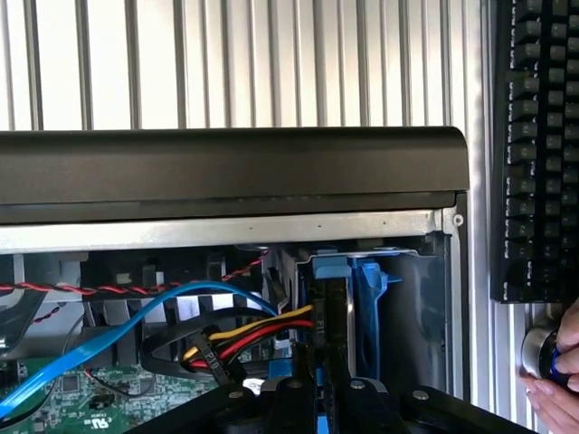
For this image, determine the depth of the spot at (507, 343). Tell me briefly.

Somewhere near 0.346 m.

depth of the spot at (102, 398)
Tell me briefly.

Estimated at 0.281 m.

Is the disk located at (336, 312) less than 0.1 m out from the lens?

nope

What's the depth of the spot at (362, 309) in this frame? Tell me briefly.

It's about 0.195 m away.

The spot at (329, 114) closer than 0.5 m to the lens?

yep

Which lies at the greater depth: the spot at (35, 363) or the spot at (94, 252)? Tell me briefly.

The spot at (35, 363) is the more distant one.

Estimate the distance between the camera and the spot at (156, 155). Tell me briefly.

Roughly 0.140 m.

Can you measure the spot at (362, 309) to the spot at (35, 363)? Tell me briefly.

I'd say 0.262 m.

